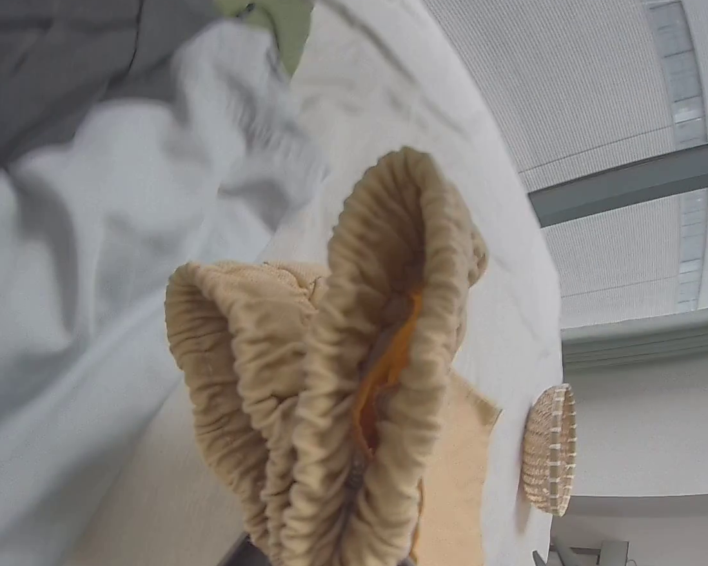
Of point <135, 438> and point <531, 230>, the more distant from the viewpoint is point <531, 230>.
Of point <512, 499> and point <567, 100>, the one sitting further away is point <567, 100>.
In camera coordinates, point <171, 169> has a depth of 137 millimetres.
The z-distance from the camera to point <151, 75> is 132 millimetres.
